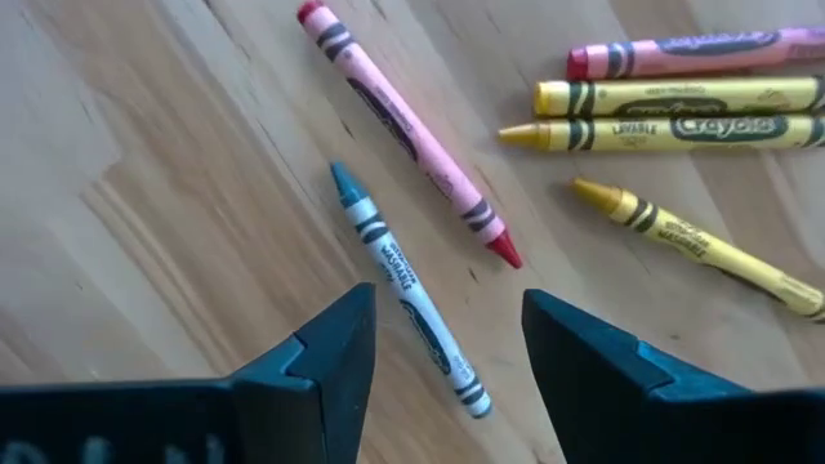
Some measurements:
Suppose the yellow crayon seen at column 723, row 96 and a cup placed at the exact middle of the image trade positions. Which way does the cup travel, left or right?
(1) right
(2) left
=> (1)
To approach the pink crayon seen at column 714, row 52 from its side facing toward the gripper, should you come in from the right or left, in the camera's view?
(1) left
(2) right
=> (1)
